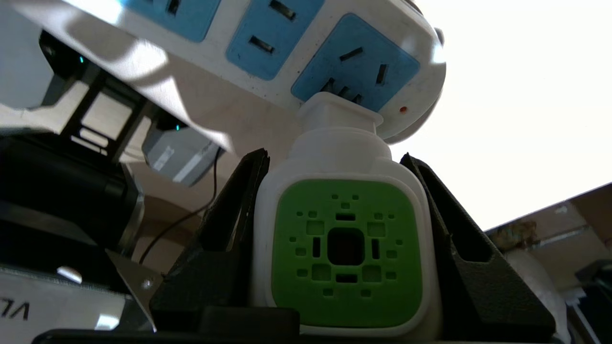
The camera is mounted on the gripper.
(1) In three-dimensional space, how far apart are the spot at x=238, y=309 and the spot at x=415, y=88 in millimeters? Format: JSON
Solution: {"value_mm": 115}
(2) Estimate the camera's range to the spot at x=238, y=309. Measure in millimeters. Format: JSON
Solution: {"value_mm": 62}
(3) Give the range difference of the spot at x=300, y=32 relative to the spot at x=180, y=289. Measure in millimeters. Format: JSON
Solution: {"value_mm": 46}
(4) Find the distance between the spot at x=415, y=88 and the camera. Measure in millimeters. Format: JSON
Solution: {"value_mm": 135}
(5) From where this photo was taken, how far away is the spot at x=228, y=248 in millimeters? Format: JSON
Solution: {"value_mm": 84}
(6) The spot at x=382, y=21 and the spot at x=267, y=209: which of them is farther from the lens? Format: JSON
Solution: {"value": "spot at x=382, y=21"}
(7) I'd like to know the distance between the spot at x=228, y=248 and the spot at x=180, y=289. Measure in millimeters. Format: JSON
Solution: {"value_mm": 16}
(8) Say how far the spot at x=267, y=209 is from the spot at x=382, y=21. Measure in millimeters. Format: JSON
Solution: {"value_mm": 84}
